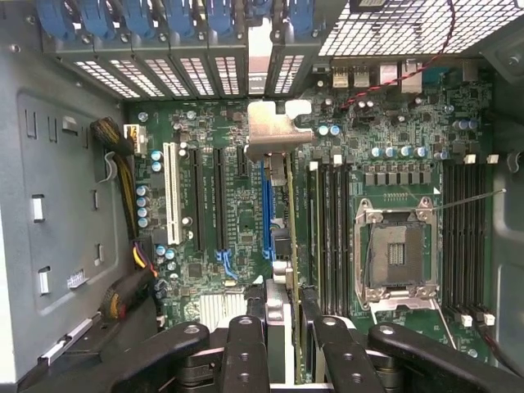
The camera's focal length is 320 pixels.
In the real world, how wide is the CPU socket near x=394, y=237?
77mm
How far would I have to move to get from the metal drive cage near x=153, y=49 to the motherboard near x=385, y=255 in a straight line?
244mm
